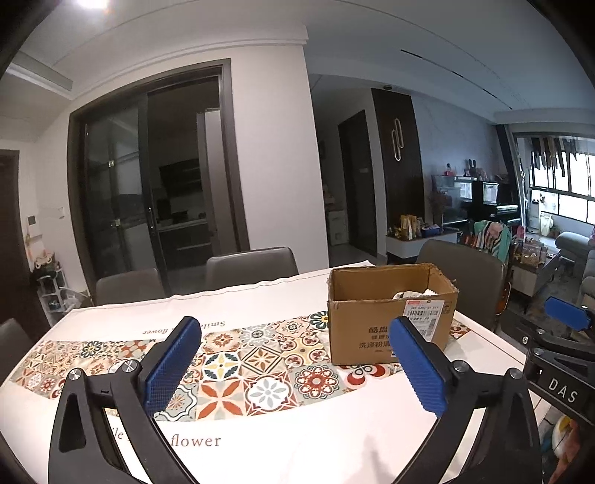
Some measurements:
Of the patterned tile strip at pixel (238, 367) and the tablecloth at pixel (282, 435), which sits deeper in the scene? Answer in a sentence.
From the camera's viewpoint, the farther of the patterned tile strip at pixel (238, 367) and the tablecloth at pixel (282, 435) is the patterned tile strip.
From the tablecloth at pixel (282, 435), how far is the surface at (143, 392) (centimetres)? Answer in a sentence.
The distance from the tablecloth at pixel (282, 435) to the surface at (143, 392) is 30.6 centimetres.
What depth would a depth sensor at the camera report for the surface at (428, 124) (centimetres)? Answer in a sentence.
In this image, the depth of the surface at (428, 124) is roughly 249.9 centimetres.
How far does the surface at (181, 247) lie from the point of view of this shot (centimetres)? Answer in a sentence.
The distance between the lens and the surface at (181, 247) is 335.3 centimetres.
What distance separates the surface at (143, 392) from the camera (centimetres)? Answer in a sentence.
Looking through the camera, the surface at (143, 392) is about 5.7 centimetres away.
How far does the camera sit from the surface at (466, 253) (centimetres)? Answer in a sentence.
From the lens, the surface at (466, 253) is about 55.5 centimetres away.
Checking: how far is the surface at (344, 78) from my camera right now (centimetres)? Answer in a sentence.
Looking through the camera, the surface at (344, 78) is about 201.3 centimetres away.
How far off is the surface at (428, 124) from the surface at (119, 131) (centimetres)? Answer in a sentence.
The distance of the surface at (119, 131) from the surface at (428, 124) is about 370.4 centimetres.
